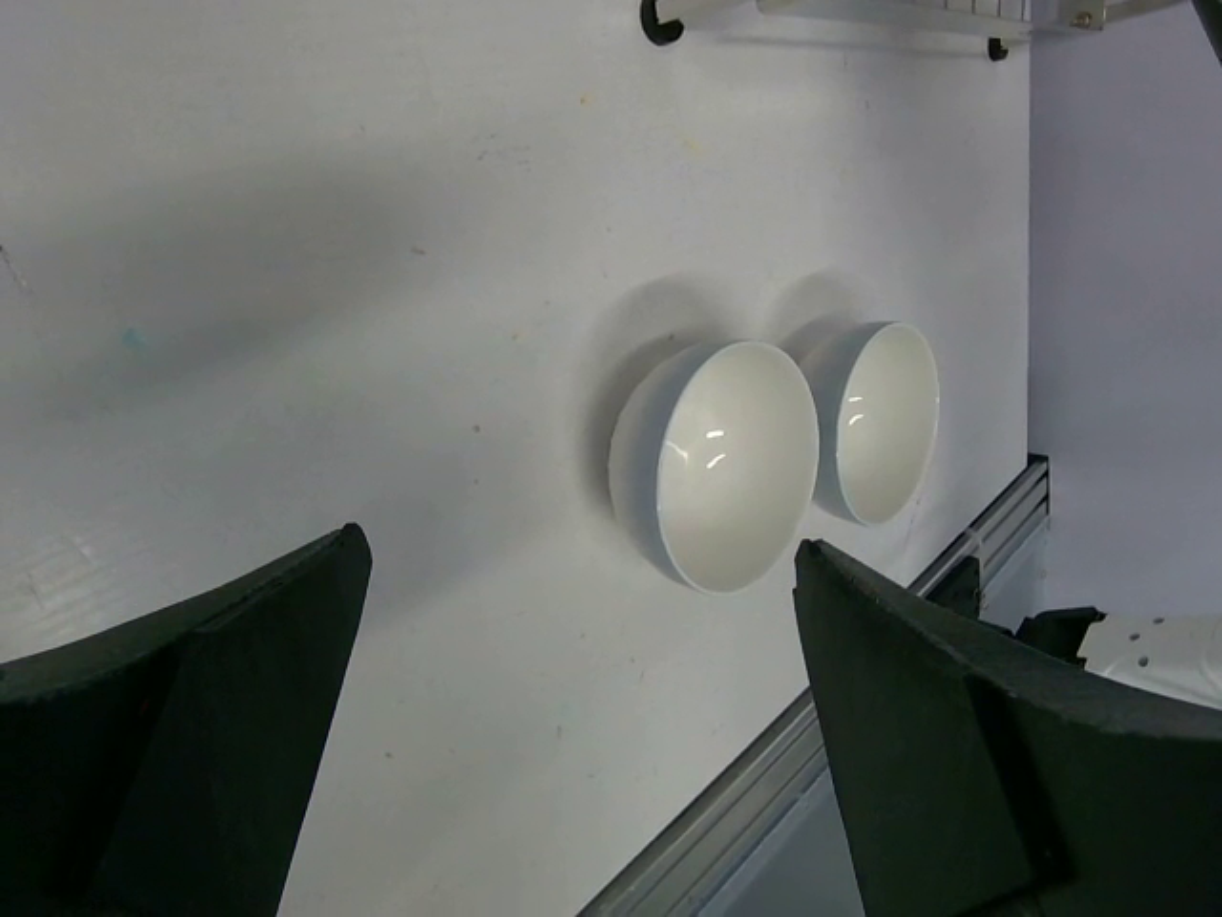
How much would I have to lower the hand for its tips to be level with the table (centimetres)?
16.0 centimetres
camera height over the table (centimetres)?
27.0 centimetres
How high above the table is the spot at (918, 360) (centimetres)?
5.8 centimetres
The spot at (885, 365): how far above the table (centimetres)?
4.2 centimetres
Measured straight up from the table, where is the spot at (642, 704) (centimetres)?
0.0 centimetres
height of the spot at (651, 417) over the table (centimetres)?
5.1 centimetres
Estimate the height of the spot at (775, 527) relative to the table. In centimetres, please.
5.4 centimetres
